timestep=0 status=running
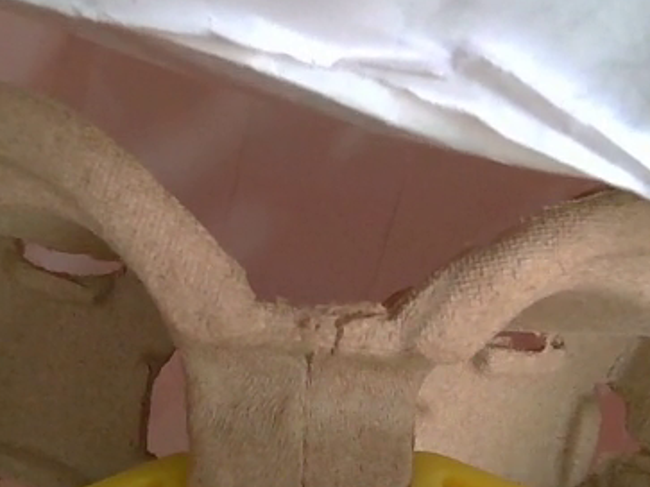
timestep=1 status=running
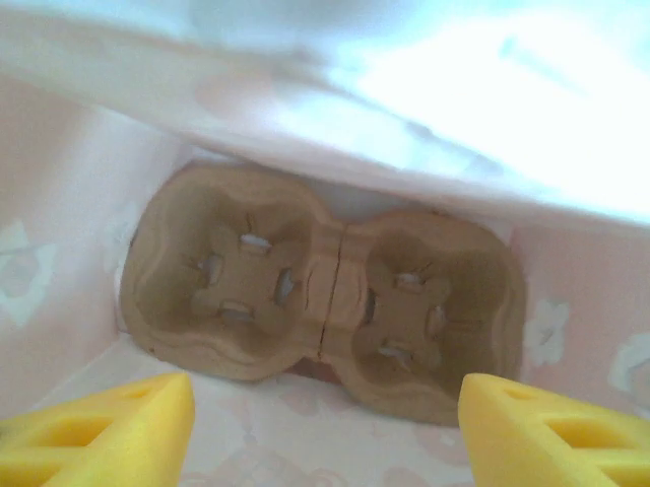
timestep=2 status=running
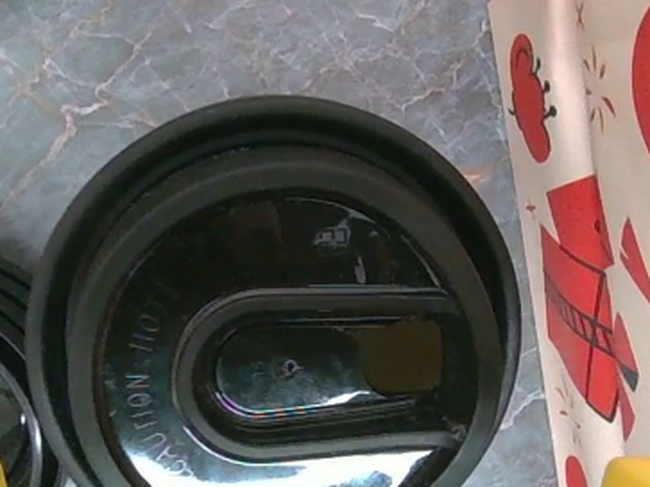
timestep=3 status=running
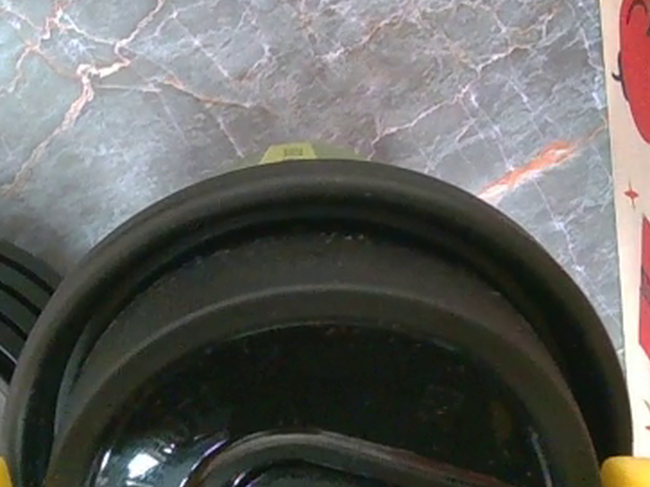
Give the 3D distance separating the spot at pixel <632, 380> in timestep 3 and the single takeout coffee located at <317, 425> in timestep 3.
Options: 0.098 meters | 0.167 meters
0.167 meters
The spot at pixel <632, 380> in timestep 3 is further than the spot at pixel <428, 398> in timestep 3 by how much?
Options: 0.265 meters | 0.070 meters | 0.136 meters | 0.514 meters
0.136 meters
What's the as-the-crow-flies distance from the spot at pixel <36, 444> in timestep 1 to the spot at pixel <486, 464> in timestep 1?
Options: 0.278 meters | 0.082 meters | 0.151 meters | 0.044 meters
0.082 meters
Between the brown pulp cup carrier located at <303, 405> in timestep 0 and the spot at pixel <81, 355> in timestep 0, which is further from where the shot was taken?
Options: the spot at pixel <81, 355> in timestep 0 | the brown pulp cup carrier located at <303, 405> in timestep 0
the spot at pixel <81, 355> in timestep 0
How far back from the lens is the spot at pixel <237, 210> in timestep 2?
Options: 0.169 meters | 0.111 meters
0.111 meters
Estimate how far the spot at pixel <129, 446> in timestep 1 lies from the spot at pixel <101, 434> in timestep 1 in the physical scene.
0.005 meters
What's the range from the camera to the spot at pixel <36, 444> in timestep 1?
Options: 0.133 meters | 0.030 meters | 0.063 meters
0.063 meters
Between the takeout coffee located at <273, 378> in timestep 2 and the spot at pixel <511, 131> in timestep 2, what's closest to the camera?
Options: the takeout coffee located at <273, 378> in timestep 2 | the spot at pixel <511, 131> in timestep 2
the takeout coffee located at <273, 378> in timestep 2
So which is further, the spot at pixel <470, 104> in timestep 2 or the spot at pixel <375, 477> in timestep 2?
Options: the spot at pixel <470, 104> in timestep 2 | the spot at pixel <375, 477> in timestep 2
the spot at pixel <470, 104> in timestep 2
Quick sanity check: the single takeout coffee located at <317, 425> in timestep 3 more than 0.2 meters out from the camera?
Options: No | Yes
No
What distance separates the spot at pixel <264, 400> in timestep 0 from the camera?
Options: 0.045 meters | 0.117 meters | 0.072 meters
0.072 meters
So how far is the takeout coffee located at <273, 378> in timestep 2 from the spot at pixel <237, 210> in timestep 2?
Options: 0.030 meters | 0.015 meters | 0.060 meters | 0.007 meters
0.030 meters
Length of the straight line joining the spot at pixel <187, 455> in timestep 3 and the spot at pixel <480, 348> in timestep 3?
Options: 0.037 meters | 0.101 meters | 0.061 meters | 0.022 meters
0.037 meters
